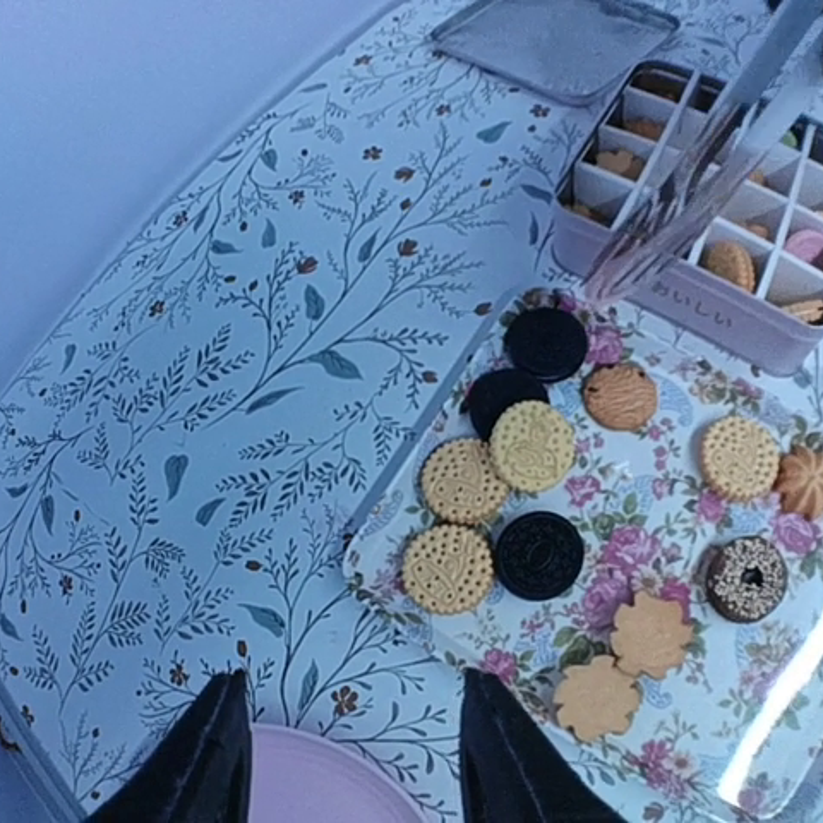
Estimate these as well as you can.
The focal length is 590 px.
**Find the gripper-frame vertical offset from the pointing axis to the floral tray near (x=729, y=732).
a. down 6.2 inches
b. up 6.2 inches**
a

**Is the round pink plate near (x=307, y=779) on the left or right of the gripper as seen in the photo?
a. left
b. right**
a

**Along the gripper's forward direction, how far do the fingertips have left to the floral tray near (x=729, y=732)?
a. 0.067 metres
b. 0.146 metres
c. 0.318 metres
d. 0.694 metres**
a

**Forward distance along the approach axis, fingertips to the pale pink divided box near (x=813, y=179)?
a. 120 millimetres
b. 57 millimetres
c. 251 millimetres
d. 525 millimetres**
c

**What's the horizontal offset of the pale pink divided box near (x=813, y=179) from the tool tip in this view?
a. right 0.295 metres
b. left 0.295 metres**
a

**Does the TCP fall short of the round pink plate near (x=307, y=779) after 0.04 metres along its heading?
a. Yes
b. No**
a

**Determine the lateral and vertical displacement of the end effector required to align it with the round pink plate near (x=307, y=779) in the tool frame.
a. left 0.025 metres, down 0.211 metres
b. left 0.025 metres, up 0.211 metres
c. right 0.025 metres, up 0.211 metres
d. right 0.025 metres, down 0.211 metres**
a

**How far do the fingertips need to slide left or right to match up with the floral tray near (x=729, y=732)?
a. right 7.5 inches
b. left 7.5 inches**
a

